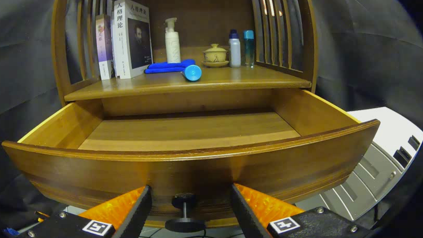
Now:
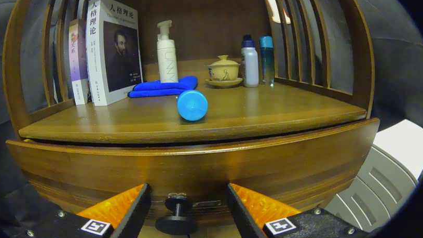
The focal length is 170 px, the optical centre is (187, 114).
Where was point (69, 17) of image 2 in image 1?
[95, 12]
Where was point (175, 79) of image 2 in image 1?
[178, 61]
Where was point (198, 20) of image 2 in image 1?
[196, 15]
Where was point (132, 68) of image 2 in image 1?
[146, 53]
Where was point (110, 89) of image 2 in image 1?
[133, 67]
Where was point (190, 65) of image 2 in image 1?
[189, 50]
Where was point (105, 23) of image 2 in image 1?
[128, 19]
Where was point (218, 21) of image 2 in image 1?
[213, 16]
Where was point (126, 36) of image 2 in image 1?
[142, 28]
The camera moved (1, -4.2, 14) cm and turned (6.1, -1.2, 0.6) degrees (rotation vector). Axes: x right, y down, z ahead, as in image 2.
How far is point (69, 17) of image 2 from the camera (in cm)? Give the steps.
Match in image 1: (95, 12)
Lens distortion: too large to triangulate
Depth ≈ 26.6 cm
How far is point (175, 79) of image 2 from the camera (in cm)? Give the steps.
Match in image 1: (178, 61)
Lens distortion: too large to triangulate
Depth ≈ 38.4 cm
